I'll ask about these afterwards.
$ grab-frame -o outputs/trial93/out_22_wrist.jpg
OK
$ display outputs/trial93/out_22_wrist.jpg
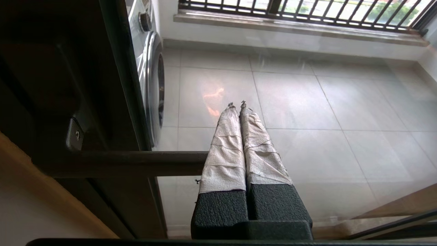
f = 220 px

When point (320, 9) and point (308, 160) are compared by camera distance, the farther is point (320, 9).
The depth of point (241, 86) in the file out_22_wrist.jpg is 191cm.
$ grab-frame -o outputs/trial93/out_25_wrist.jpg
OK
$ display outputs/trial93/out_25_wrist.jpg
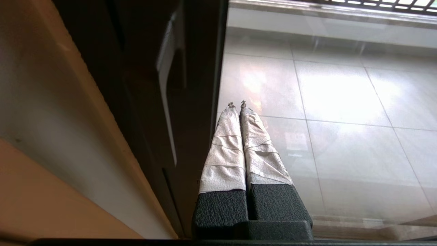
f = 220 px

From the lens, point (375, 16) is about 200cm away.
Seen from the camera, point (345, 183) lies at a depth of 141cm.
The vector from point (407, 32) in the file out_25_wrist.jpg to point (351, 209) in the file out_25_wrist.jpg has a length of 178cm.
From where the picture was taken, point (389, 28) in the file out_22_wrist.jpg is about 223cm away.
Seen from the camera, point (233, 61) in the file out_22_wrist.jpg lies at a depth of 206cm.
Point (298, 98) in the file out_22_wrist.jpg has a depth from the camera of 195cm.
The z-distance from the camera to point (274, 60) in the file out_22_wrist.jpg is 214cm.
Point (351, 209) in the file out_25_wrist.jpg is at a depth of 133cm.
